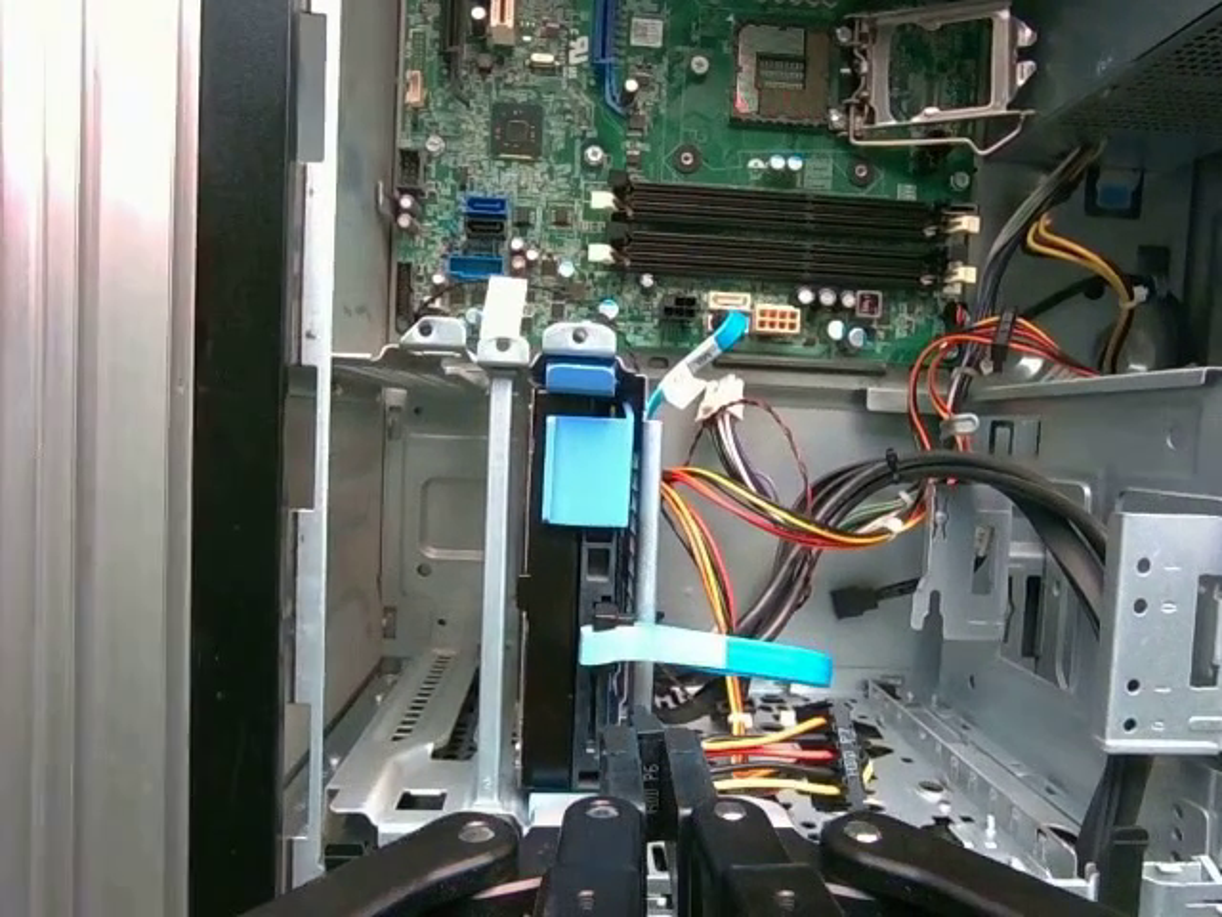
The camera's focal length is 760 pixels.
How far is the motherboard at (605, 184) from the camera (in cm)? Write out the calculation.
Real span ~ 24.3 cm
Edge pixels: (396, 184), (972, 184)
Span in pixels = 972 - 396 = 576 px
Distance = focal length * real span / span in pixels = 760 * 24.3 / 576 = 32.1 cm
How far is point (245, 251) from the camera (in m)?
0.16
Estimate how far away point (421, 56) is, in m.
0.31
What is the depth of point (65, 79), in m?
0.32
